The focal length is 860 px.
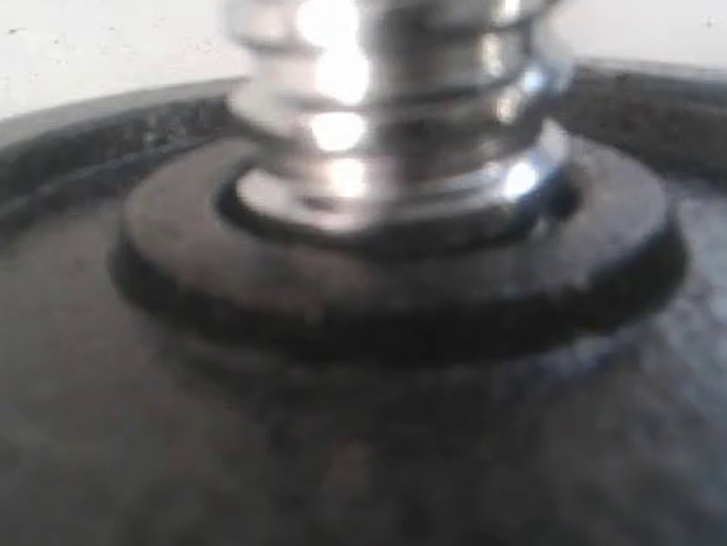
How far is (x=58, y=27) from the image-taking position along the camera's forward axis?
19.5cm

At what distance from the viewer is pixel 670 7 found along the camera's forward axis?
0.23 m

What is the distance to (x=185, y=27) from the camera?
0.20 meters

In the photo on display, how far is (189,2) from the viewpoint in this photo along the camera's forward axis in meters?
0.20

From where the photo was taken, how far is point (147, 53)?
0.652ft

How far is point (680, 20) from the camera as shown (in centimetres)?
23.1

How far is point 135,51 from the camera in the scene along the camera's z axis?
0.650 feet

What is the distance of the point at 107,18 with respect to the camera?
0.20m
